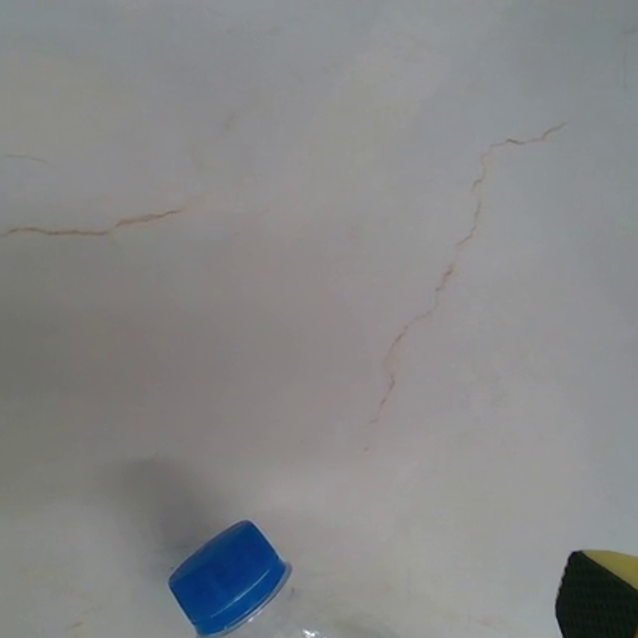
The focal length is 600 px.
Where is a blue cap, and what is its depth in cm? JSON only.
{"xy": [233, 573], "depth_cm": 15.6}
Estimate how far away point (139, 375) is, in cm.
20.5
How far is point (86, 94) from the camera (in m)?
0.230
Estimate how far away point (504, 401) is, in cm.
25.6
